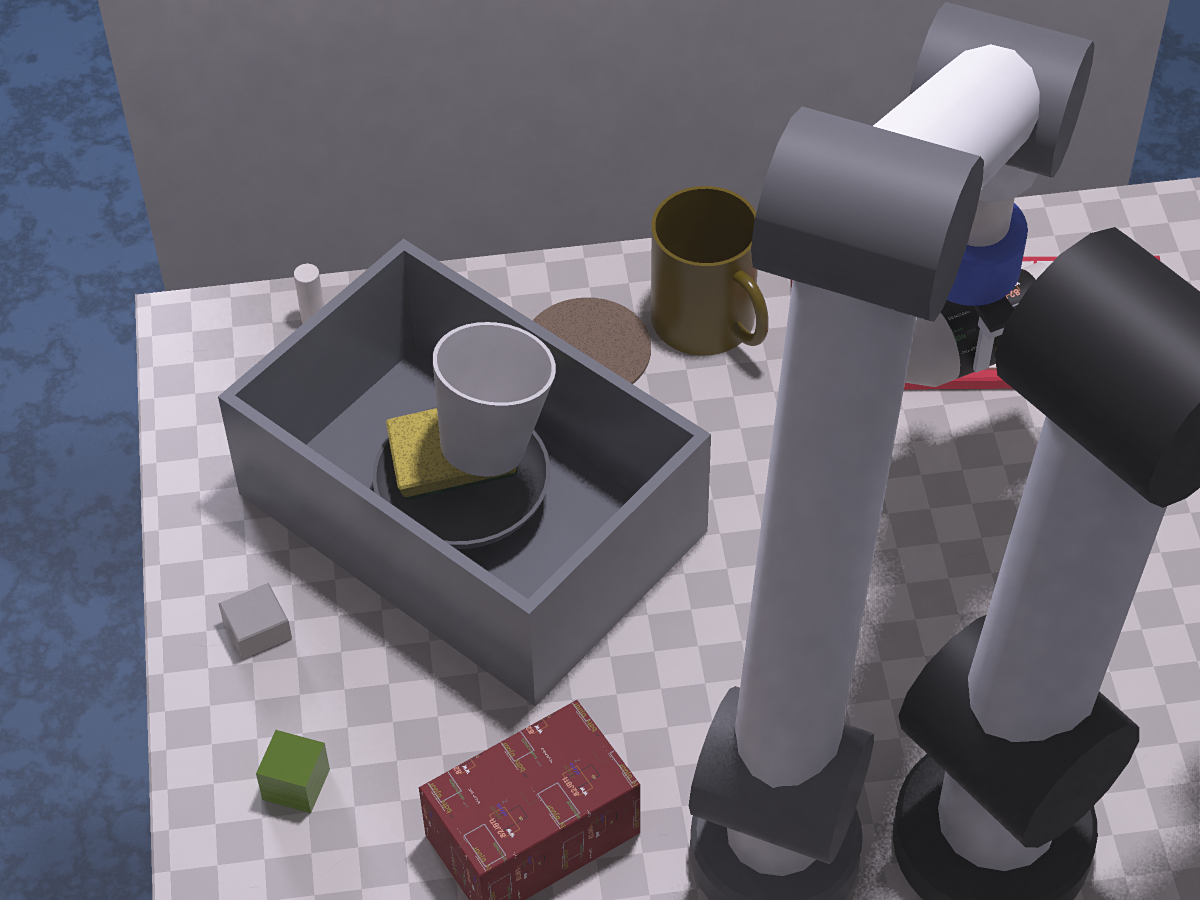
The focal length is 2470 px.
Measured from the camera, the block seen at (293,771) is 1.71 metres away.
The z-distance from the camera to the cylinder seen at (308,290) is 1.96 metres.
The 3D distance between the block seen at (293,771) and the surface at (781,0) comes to 0.88 metres.
